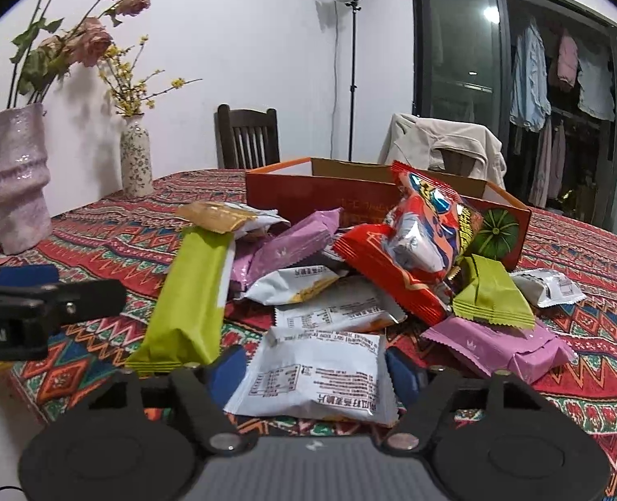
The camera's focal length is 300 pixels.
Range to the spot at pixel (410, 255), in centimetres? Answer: ~18.0 cm
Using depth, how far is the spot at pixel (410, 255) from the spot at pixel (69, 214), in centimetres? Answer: ~67.8 cm
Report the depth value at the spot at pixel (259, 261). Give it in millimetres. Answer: ~230 mm
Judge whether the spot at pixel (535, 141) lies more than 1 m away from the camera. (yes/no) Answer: yes
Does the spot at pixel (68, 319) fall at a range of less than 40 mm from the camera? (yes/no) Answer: no
